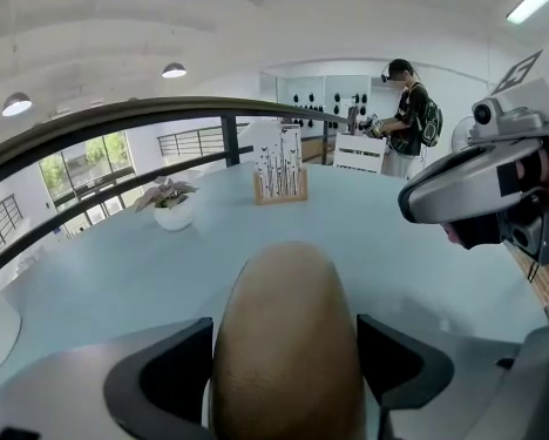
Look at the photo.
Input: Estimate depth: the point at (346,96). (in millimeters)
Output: 3805 mm from the camera.
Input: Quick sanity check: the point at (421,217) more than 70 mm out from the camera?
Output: yes
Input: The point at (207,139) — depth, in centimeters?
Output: About 498.2 cm from the camera.
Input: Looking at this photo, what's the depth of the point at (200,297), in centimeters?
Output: Around 15.9 cm.
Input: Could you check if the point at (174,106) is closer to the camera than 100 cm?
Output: yes
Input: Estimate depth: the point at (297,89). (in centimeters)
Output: Its depth is about 437.0 cm.
